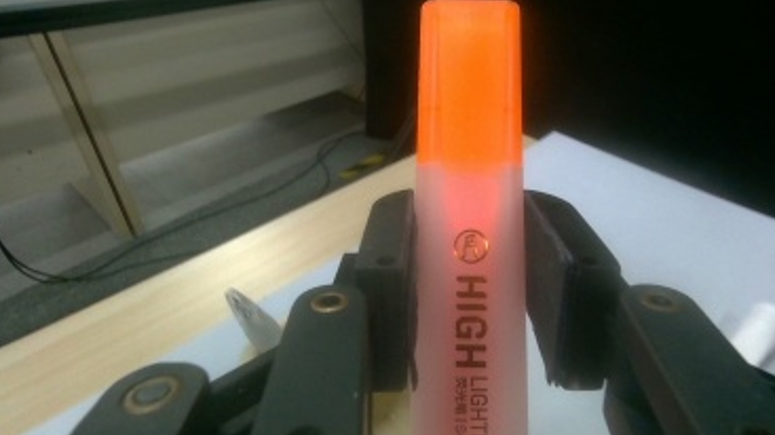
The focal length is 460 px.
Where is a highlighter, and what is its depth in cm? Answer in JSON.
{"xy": [469, 385], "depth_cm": 7.7}
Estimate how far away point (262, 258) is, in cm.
40.0
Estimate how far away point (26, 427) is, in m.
0.274
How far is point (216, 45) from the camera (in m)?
1.350
